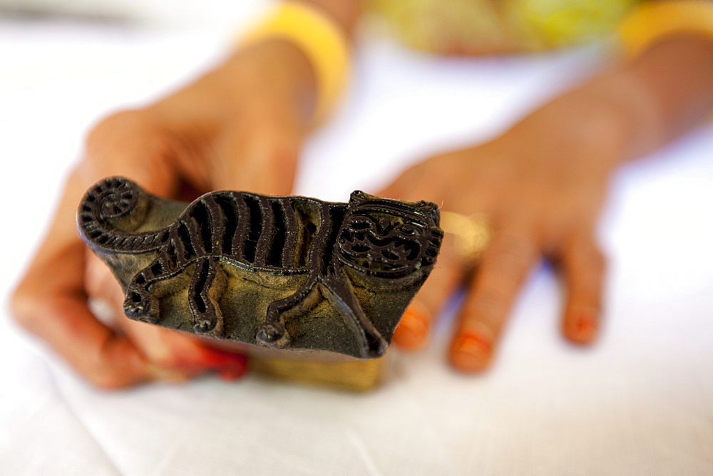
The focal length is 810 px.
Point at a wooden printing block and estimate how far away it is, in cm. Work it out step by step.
Pixel: (268, 268)
Edges: (83, 237), (416, 288)
Span in pixels = √((416 - 83)² + (288 - 237)²) = 337 px
Real span ≈ 9.5 cm
Distance from the camera = focal length · real span / span in pixels = 810 · 9.5 / 337 = 22.8 cm
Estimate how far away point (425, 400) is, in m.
0.29
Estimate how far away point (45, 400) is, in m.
0.29
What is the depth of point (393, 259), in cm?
22.2
